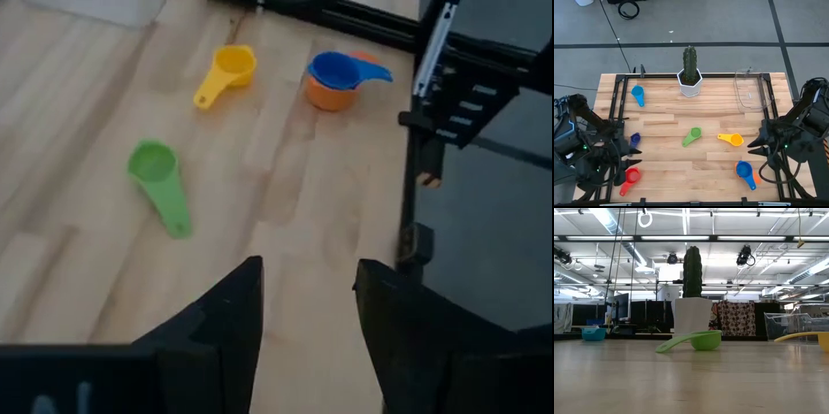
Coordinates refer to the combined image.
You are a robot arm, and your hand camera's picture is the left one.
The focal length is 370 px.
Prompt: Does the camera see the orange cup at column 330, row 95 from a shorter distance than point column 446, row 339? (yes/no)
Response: No.

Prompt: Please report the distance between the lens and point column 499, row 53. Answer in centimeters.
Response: About 73.4 centimeters.

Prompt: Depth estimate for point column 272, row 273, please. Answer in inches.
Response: About 18.6 inches.

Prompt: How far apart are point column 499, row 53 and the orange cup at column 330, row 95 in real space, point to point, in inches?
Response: About 16.2 inches.

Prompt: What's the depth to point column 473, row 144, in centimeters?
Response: About 187.7 centimeters.

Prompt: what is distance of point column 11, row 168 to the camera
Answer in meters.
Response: About 0.488 meters.

